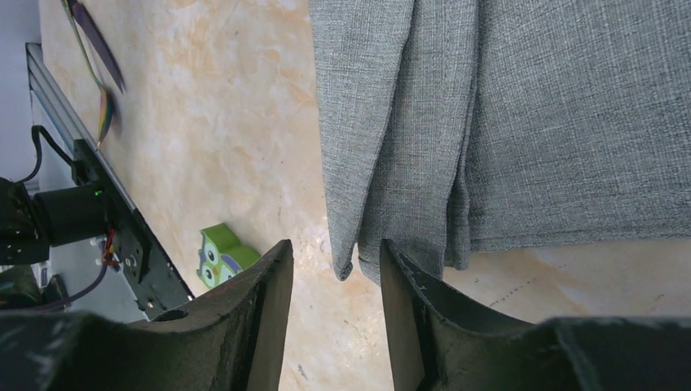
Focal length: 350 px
**How much is the distance from the spot at pixel [70, 25] to the spot at pixel [373, 33]?
[A] 16.7in
[B] 10.3in**
A

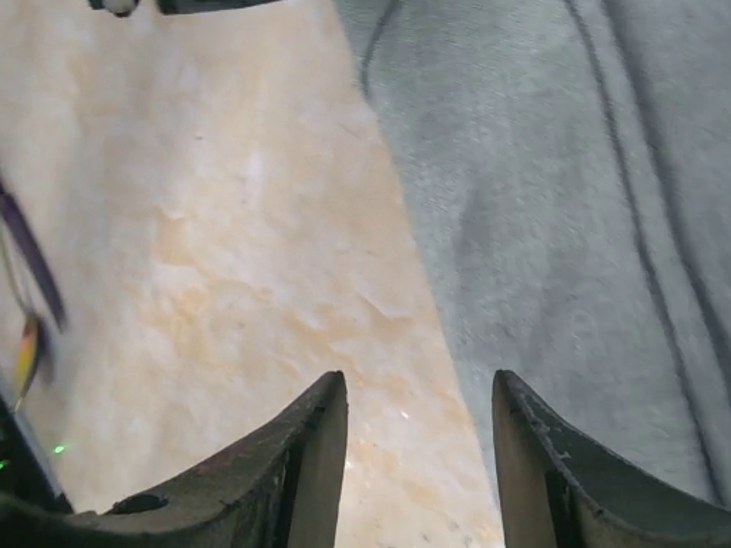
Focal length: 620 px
**How much is the distance from the spot at pixel [475, 123] to the spot at pixel [411, 198]?
[A] 1.3in
[B] 2.0in**
A

